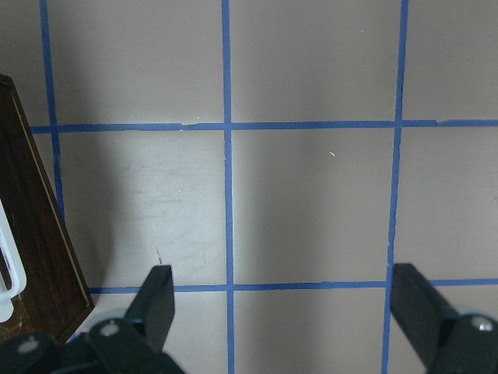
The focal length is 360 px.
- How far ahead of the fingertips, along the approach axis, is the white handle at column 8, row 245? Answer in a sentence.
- Depth-wise, along the approach, the white handle at column 8, row 245 lies in front of the fingers by 17.6 cm.
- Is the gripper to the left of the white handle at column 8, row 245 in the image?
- Nope
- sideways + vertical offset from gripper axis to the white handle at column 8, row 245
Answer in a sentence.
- To line the gripper up with the white handle at column 8, row 245 in its own frame, it should move 25.3 cm left and 5.7 cm down.
